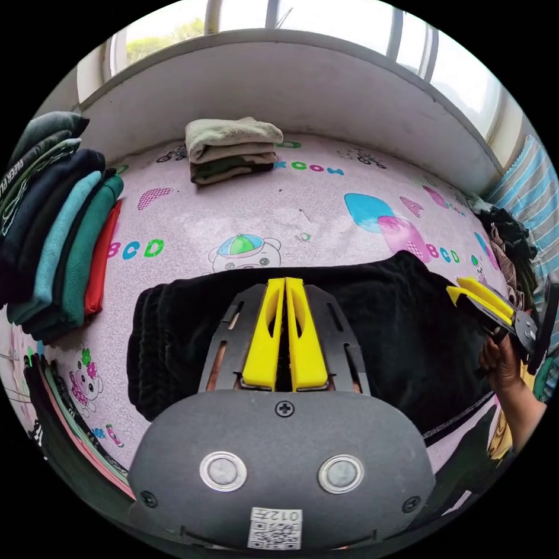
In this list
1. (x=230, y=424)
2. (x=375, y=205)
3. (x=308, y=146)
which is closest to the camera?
(x=230, y=424)

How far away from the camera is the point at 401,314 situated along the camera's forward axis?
22.5 centimetres

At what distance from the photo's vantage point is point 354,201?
1.251 feet

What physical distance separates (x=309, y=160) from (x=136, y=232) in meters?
0.549

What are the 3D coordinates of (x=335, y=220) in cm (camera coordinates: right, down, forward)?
(12.2, -12.8, 33.9)

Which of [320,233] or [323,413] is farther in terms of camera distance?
[320,233]

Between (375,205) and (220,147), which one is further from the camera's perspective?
(375,205)

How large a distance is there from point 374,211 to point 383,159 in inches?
20.73

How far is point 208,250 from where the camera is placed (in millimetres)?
285

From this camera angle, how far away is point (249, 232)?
30.8 centimetres

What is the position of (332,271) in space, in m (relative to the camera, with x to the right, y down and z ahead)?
(0.086, -0.014, 0.260)

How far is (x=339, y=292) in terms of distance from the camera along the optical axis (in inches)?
9.65

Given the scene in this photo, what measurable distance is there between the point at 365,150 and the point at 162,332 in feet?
3.238

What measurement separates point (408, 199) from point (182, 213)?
2.266 feet

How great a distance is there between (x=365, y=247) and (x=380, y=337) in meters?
0.183

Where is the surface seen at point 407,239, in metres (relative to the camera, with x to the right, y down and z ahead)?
(0.320, -0.101, 0.339)

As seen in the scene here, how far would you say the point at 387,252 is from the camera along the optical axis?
0.312 meters

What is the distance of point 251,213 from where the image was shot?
33.3cm

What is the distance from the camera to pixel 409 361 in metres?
0.186

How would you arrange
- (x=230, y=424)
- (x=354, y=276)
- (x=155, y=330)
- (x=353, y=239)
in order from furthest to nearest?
1. (x=353, y=239)
2. (x=354, y=276)
3. (x=155, y=330)
4. (x=230, y=424)

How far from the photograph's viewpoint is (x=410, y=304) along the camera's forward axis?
23.3cm

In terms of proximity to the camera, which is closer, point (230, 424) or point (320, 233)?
point (230, 424)

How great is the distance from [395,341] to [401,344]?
0.011 meters
